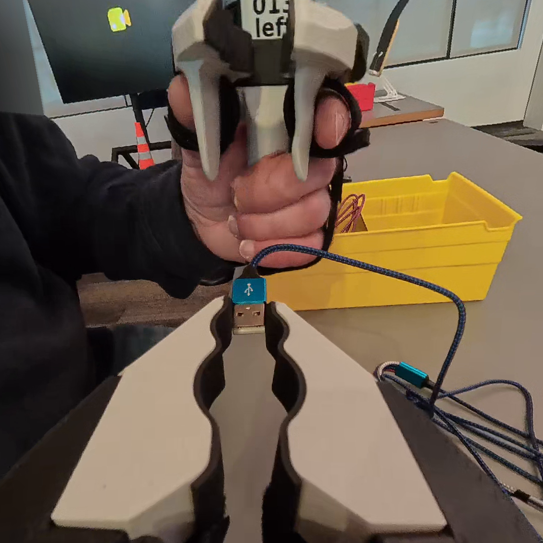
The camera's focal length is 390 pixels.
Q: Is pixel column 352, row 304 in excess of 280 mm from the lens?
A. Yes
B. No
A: A.
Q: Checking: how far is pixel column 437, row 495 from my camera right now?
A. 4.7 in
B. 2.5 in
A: B.
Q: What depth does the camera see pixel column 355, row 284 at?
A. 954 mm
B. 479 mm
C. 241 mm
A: B.
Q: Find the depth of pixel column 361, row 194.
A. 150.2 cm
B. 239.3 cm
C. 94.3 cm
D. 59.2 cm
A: D.
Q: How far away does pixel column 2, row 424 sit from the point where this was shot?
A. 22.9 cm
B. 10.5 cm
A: A.
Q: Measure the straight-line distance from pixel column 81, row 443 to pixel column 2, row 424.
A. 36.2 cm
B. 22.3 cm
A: B.
